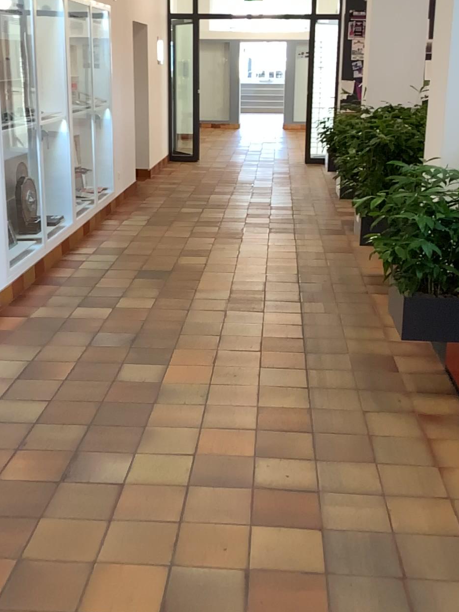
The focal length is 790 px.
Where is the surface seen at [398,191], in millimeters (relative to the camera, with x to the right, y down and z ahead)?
(851, -577, 3922)

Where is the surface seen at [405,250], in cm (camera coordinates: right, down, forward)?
(85, -27, 379)

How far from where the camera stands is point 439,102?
4.45 meters

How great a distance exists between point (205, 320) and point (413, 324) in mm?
1570

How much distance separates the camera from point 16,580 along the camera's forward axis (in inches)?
101

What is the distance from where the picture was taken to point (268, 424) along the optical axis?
3.63 meters

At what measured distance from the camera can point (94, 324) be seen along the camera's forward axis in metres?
4.90

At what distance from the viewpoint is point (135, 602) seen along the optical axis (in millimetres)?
2472

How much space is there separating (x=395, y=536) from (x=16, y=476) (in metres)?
1.46

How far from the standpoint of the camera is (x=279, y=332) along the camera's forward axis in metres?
4.79

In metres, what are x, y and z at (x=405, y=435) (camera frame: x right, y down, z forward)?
(0.78, 0.57, 3.53)

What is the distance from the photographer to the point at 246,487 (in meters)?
3.11

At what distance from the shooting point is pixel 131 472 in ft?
10.5

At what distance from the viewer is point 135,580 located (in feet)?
8.43
